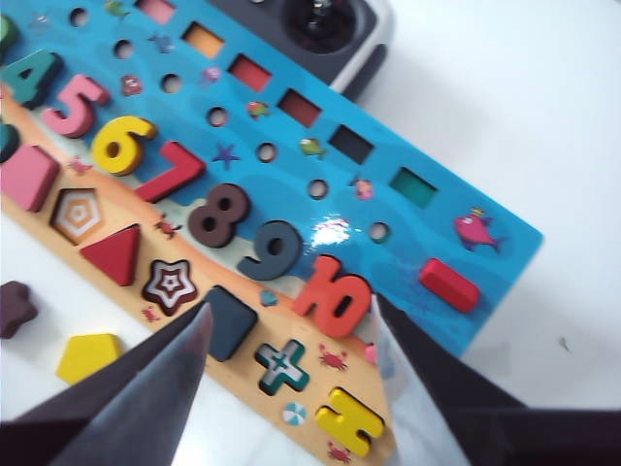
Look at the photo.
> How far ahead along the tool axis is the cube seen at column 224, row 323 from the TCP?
96 mm
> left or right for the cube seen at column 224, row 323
left
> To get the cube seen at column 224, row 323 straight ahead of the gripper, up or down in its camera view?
down
